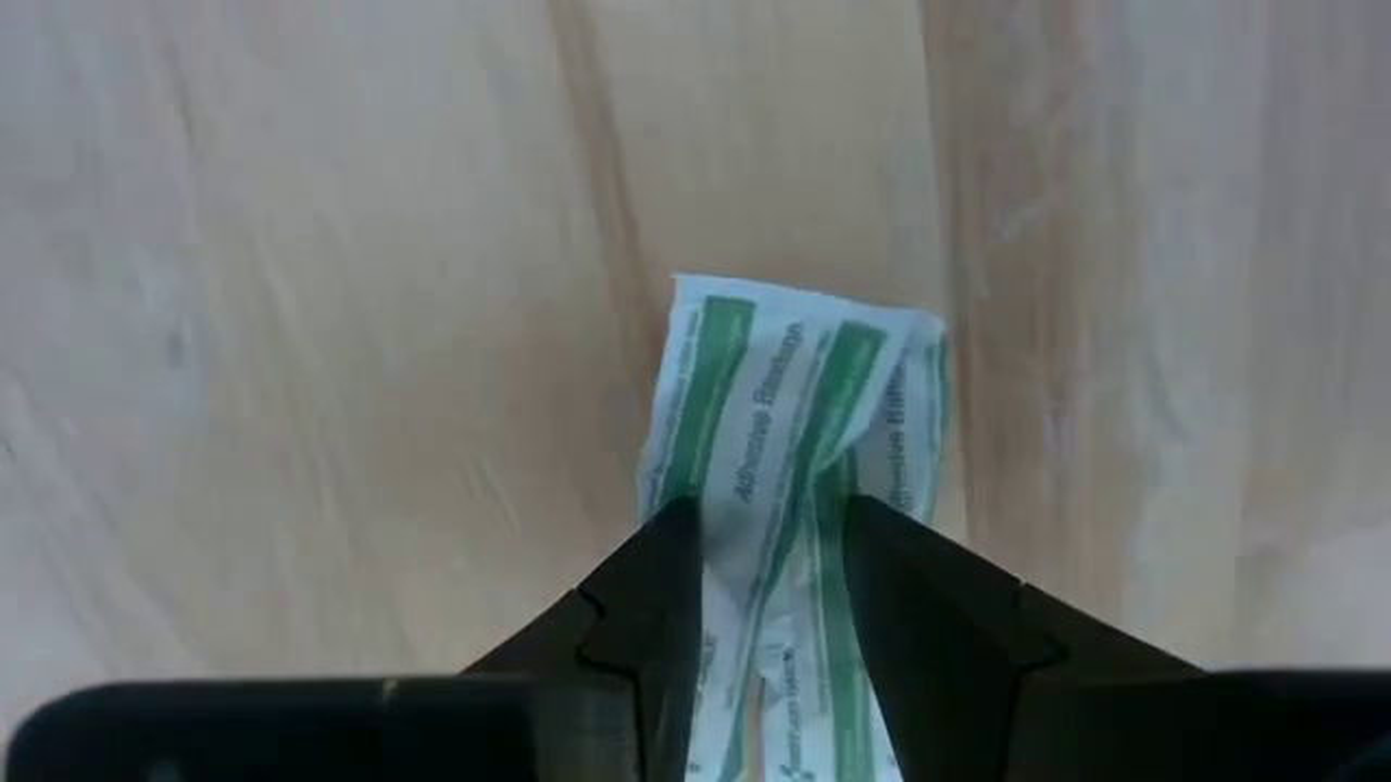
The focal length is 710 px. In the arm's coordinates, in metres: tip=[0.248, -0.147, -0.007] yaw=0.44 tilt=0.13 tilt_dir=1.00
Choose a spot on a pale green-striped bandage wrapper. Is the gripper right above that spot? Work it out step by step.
Pale green-striped bandage wrapper: at (794, 402)
Spot straight below the gripper: (766, 520)
Error right in the image: about 0.003 m
Error up in the image: about 0.020 m
Image right, in the arm's axes = (cos(yaw), sin(yaw)) = (cos(0.44), sin(0.44)) = (0.905, 0.426)
Image up, in the arm's axes = (-sin(yaw), cos(yaw)) = (-0.426, 0.905)
Move = error right * image right + error up * image up = 0.003 * (0.905, 0.426) + 0.020 * (-0.426, 0.905) = (-0.006, 0.019) m
Target = tip + move = (0.248, -0.147) + (-0.006, 0.019) = (0.242, -0.128) m
Length of the move = sqrt((-0.006)^2 + 0.019^2) = 0.01992 m
Lined up (within 0.02 m)? 0.01992 < 0.02, so yes
